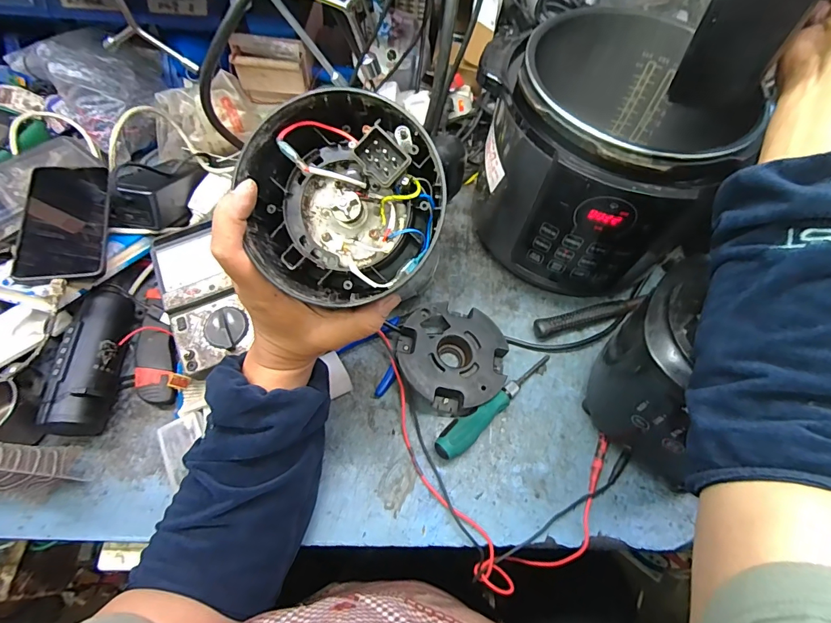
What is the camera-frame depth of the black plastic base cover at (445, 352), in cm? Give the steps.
Edges: (446, 302), (446, 416)
True size parallel to the image plane: about 13.5 cm
Apparent size = 416 - 302 = 114 px
Focal length: about 410 px
Depth = focal length * true size / apparent size = 410 * 13.5 / 114 = 48.6 cm
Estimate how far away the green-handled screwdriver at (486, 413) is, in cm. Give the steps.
Edges: (546, 355), (442, 458)
True size parallel to the image plane: about 16.7 cm
Apparent size = sqrt((546 - 442)^2 + (458 - 355)^2) = 146 px
Depth = focal length * true size / apparent size = 410 * 16.7 / 146 = 46.9 cm
